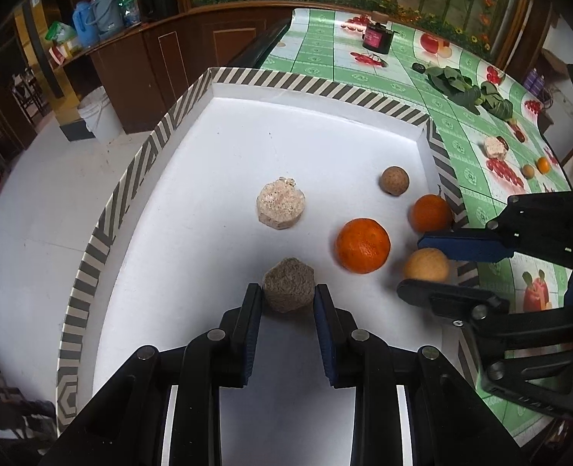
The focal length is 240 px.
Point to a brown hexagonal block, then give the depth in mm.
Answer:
(288,284), 115 mm

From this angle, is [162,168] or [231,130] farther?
[231,130]

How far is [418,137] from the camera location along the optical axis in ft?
0.672

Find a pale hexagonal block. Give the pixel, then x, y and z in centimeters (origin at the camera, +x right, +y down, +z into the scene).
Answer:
(280,208), at (-0.3, -1.4, 13.7)

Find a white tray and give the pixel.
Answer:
(251, 131)

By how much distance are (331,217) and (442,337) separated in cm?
11.7

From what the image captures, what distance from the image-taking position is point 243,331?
81 mm

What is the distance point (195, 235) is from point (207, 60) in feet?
4.513

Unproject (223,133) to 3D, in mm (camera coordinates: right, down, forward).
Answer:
(-54, -86, 185)

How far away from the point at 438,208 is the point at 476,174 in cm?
14.2

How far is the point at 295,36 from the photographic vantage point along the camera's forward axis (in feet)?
1.168

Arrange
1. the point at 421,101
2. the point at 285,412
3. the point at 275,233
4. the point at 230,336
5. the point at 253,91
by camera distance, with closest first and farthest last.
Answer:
the point at 230,336 < the point at 285,412 < the point at 275,233 < the point at 253,91 < the point at 421,101

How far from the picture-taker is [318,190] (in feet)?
0.549

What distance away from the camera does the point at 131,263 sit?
128 millimetres

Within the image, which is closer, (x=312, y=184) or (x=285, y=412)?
(x=285, y=412)

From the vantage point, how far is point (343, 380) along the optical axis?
66mm

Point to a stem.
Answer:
(440, 192)

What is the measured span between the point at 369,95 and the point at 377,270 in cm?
15.9

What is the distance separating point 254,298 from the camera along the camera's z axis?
104mm

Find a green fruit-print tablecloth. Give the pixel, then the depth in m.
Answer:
[366, 74], 0.282 m

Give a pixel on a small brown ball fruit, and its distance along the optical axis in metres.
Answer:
(394, 181), 0.159 metres

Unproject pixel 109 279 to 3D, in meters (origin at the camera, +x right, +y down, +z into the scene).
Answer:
(-0.109, 0.028, 0.112)

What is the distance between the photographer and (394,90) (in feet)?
0.871
